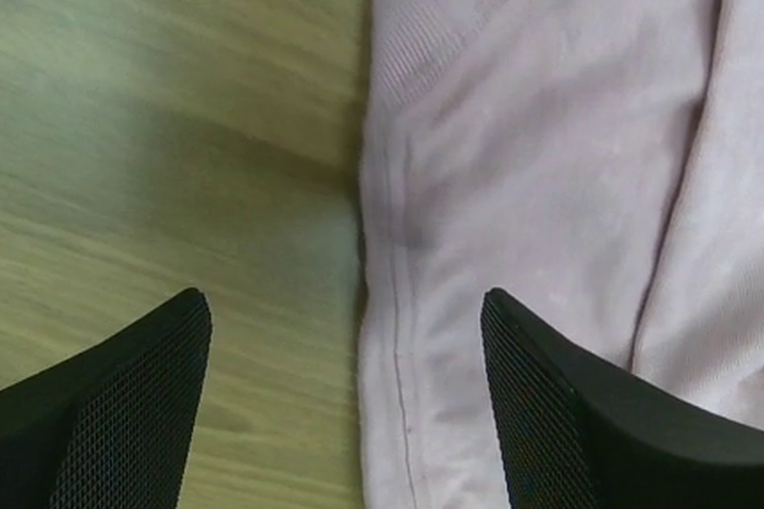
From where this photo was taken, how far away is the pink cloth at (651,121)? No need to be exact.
7 inches
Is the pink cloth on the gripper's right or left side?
Right
